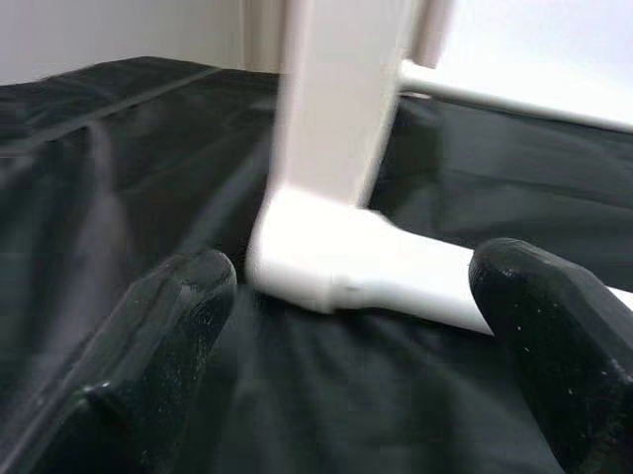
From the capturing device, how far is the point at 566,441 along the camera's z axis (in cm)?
6.7

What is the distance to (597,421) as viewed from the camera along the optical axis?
0.198 ft

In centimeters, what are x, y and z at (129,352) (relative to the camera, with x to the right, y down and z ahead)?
(-2.8, 1.7, 6.0)

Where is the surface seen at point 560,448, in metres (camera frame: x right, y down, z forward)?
(0.041, 0.036, 0.068)

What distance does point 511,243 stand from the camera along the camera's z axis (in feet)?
0.30

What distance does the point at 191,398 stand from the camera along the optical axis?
0.259 ft

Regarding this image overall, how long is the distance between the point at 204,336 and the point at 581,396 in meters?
0.07

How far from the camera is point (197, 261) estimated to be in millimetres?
86

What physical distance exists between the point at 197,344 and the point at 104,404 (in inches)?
0.88

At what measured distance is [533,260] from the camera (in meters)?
0.08

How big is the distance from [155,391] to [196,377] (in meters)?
0.02

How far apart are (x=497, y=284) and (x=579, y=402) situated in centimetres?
2.9

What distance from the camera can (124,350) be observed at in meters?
0.06

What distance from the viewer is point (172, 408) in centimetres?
6.8

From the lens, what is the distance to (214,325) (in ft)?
0.28

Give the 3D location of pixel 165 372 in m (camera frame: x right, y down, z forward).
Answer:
(-0.024, 0.022, 0.065)

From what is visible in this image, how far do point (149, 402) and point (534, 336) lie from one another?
6.8 centimetres
